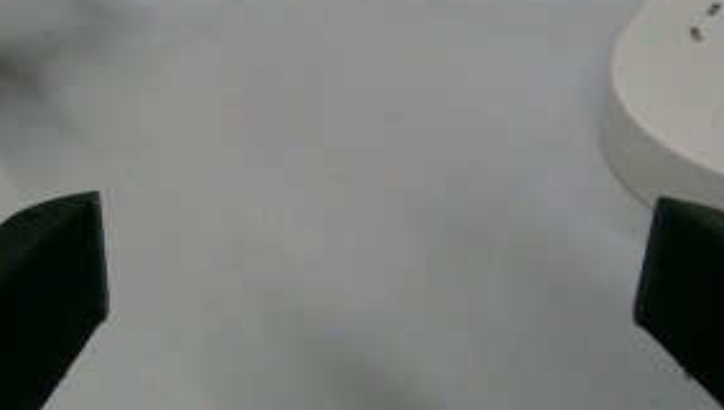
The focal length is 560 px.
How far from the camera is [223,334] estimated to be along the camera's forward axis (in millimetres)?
190

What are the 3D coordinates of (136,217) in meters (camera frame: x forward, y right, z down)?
(0.235, -0.098, 0.006)

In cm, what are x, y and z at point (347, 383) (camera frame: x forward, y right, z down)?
(17.1, -0.5, 5.4)

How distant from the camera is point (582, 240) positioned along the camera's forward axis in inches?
7.17

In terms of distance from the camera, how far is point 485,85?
9.19 inches

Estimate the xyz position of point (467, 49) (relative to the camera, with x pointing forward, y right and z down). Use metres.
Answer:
(0.249, 0.047, -0.070)

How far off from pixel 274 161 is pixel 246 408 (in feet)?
0.336

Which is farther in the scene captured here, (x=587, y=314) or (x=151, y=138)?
(x=151, y=138)

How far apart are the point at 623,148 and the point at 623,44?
36mm

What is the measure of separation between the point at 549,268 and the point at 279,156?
0.117 m

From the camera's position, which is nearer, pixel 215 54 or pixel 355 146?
pixel 355 146

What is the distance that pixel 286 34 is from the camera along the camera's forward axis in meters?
0.292

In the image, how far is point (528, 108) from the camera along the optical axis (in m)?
0.220

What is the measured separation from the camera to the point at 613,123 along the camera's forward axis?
0.606ft

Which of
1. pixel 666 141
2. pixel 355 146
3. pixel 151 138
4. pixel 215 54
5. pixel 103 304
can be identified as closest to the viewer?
pixel 103 304

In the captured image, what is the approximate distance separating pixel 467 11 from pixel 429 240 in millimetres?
131

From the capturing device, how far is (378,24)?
0.278 m

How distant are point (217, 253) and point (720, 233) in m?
0.169

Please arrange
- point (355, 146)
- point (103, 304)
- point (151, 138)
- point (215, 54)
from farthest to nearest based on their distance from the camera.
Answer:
point (215, 54)
point (151, 138)
point (355, 146)
point (103, 304)

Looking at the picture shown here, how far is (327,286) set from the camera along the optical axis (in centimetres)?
19.3

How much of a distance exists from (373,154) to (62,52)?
24.7 cm

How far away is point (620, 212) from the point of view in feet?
0.606

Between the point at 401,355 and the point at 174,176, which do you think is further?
the point at 174,176
